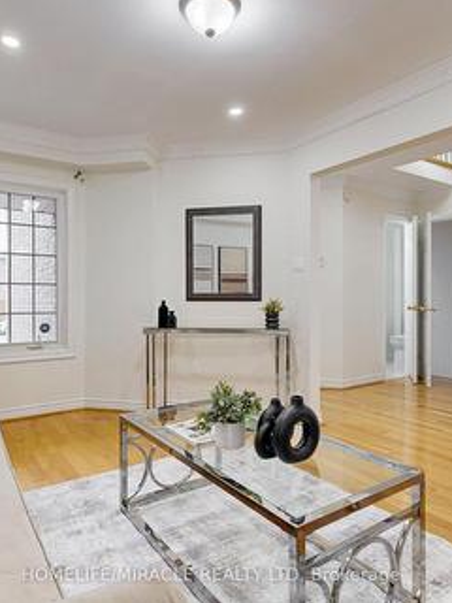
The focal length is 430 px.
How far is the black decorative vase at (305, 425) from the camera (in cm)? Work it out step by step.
Endpoints: (295, 395), (295, 463)
True size ≈ 27.3 cm
Apparent size = 463 − 395 = 68 px
Distance from the camera = focal length × true size / apparent size = 430 × 27.3 / 68 = 172.6 cm
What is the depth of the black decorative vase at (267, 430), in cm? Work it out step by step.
Endpoints: (273, 397), (263, 459)
True size ≈ 25.3 cm
Apparent size = √((273 − 263)² + (459 − 397)²) = 63 px
Distance from the camera = focal length × true size / apparent size = 430 × 25.3 / 63 = 172.7 cm
